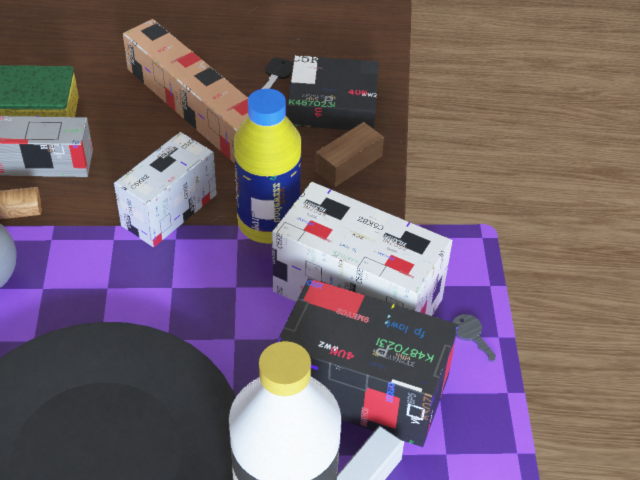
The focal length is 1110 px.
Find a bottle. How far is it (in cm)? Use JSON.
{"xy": [266, 165], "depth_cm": 89.4}
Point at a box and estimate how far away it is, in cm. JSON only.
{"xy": [166, 189], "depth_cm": 93.1}
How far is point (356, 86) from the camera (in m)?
1.065
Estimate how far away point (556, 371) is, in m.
1.875
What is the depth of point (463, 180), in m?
2.165
